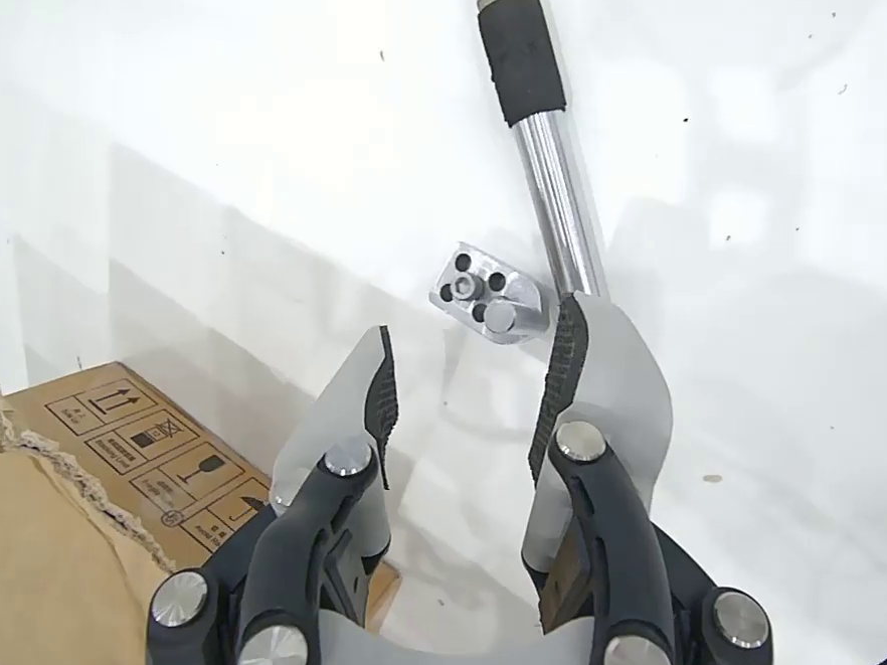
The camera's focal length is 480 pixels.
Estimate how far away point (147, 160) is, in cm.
24.3
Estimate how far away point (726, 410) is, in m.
0.15
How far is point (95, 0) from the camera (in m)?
0.23
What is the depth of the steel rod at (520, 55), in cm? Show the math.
Real size: about 1.9 cm
Edges: (490, 64), (552, 47)
Size in the image = sqrt((552 - 490)^2 + (64 - 47)^2) = 64 px
Distance from the camera = focal length * real size / size in the image = 480 * 1.9 / 64 = 14.2 cm
